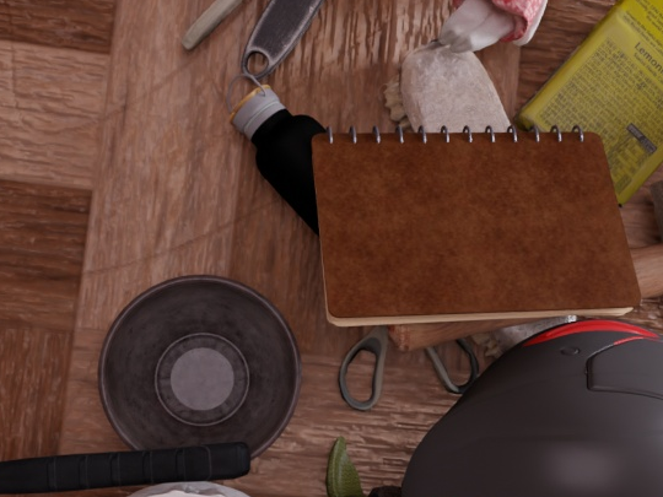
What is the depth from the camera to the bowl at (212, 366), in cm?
84.6
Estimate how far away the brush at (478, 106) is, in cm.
90.4
